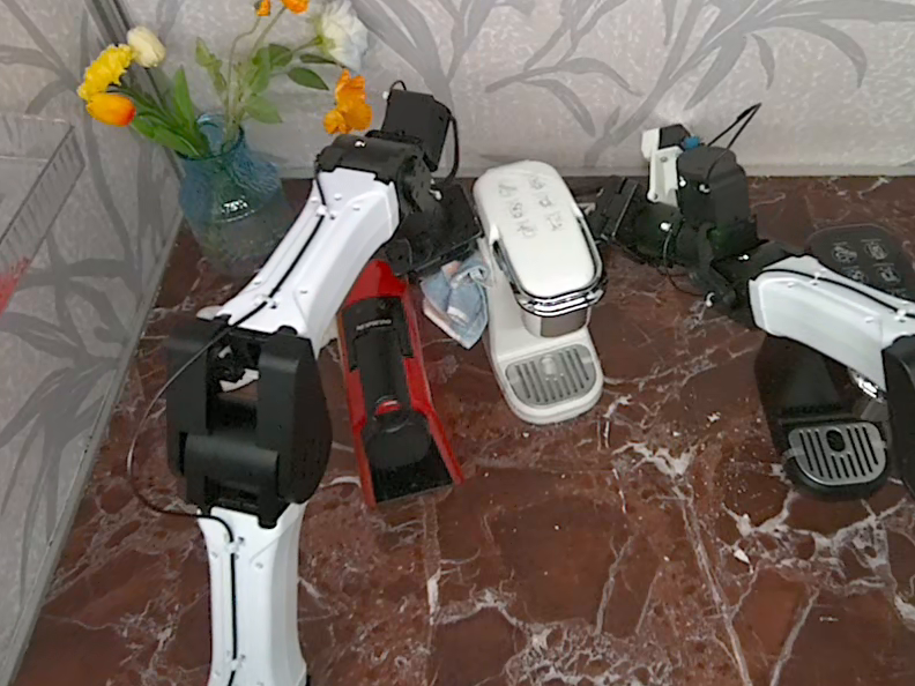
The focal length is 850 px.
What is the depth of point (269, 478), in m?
0.559
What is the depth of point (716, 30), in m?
1.101
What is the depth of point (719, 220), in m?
0.781
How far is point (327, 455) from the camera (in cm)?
60.8
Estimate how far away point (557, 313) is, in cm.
81.5
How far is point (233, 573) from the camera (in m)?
0.596
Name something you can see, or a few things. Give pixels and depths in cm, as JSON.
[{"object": "blue glass vase", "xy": [218, 188], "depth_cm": 105.1}]
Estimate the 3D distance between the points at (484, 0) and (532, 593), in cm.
69.2
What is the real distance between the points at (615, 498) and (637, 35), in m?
0.580
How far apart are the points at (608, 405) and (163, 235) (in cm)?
69.3
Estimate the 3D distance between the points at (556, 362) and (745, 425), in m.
0.232
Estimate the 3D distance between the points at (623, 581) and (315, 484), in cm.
40.3
